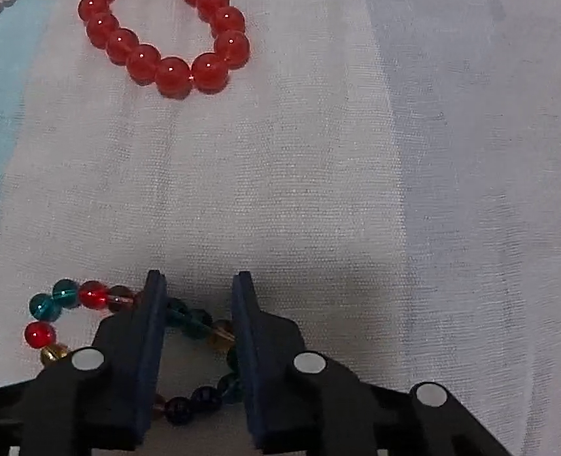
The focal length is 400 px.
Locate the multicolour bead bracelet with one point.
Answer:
(87, 316)

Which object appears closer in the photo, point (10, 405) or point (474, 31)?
point (10, 405)

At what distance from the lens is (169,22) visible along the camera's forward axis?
0.15 metres

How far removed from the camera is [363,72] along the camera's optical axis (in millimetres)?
146

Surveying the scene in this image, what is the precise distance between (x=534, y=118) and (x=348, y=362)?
0.13m

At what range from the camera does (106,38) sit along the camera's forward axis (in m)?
0.14

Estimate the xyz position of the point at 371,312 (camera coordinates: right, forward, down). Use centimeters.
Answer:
(3.0, 12.8, 2.8)

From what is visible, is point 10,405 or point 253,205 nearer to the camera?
point 10,405

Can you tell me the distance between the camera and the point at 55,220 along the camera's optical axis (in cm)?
12.5

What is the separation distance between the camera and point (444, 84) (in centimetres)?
15.0

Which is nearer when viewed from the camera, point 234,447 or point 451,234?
point 234,447

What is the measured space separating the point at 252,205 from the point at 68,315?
0.07 meters

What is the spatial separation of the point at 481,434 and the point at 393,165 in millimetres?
97

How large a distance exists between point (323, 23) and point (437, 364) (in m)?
0.14

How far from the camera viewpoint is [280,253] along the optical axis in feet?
0.43

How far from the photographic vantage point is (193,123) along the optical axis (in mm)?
137

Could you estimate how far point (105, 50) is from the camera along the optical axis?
141 millimetres

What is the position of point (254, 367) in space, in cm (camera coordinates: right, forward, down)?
(-0.5, 8.1, 2.9)
